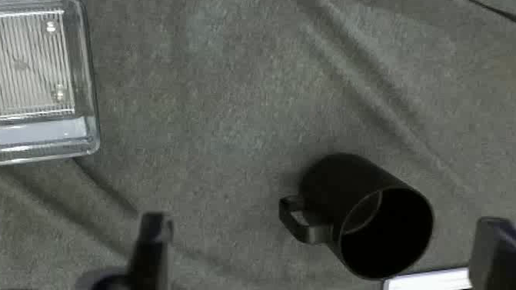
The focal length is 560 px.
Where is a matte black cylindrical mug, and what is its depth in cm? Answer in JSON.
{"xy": [367, 233], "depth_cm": 51.9}
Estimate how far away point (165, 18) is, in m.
0.456
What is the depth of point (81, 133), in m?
0.426
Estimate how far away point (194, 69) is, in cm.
47.5
